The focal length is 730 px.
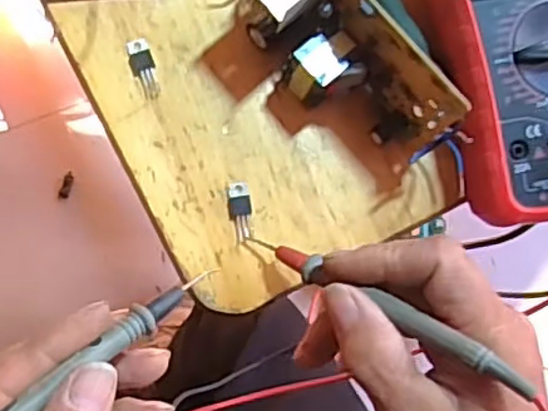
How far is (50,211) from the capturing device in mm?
892

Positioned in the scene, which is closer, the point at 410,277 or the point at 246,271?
the point at 410,277

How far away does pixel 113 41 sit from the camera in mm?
362

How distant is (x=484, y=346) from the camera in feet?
0.92

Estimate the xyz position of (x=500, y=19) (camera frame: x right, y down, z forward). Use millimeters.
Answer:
(103, -85, 338)

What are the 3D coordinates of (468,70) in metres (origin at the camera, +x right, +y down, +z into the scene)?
(0.090, -0.062, 0.341)

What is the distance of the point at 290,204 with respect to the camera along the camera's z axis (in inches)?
14.16

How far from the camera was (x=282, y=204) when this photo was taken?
0.36 meters

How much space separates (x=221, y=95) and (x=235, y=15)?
0.04m

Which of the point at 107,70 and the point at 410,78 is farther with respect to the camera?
the point at 107,70

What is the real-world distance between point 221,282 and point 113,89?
0.358 feet

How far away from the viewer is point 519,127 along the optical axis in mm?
340

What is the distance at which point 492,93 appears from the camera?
0.34 metres

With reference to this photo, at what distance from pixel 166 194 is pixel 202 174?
0.02m

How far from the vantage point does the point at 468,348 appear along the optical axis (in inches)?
10.92

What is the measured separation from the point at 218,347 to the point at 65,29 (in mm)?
393

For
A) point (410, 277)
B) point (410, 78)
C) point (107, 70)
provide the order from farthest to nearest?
point (107, 70) → point (410, 78) → point (410, 277)

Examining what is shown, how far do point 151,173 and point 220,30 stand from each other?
0.08 metres

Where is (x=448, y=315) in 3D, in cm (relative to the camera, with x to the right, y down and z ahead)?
(6.8, 4.3, 28.9)

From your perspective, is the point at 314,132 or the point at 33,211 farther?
the point at 33,211

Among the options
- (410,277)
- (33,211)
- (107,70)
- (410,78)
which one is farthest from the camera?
(33,211)

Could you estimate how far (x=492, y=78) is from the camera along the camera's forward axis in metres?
0.34

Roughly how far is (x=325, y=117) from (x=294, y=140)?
20 mm
